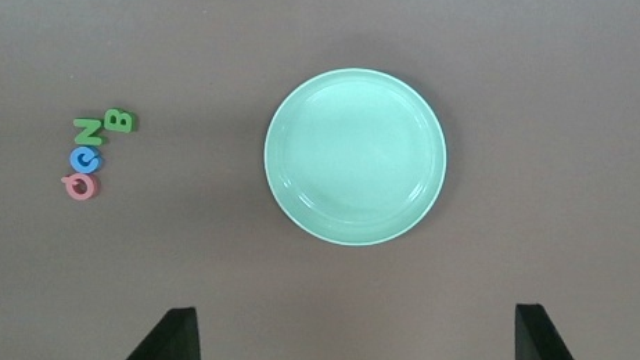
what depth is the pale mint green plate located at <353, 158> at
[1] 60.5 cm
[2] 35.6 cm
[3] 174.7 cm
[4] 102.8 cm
1
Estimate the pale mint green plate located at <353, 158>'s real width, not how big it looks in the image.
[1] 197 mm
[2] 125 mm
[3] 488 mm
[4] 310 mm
1
